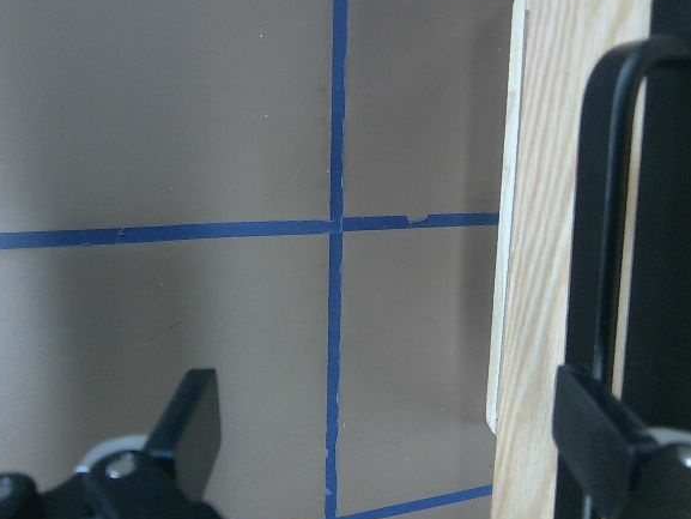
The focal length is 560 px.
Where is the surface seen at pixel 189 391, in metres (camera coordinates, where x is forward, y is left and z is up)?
(0.130, 0.036, -0.030)

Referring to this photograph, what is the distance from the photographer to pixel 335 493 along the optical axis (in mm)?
433

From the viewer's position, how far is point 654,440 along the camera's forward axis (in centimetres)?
11.1

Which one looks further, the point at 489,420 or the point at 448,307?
the point at 489,420

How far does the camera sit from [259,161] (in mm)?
357

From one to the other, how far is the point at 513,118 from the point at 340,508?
0.32 metres

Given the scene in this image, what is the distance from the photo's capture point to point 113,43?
0.32 metres

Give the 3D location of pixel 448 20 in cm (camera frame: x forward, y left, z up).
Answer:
(37.4, -6.9, 16.1)

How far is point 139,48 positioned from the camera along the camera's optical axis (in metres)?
0.32

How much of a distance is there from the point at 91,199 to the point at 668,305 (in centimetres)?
30.3

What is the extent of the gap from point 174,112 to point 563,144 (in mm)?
225

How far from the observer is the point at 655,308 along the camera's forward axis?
16.0cm

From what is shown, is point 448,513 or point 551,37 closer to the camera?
point 551,37

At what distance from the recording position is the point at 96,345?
0.35 meters

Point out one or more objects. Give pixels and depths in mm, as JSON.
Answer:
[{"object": "handle", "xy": [605, 201], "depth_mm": 137}]

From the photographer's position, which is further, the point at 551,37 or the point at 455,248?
the point at 455,248

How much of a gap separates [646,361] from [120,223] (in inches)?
11.45

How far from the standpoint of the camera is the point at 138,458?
4.07 inches
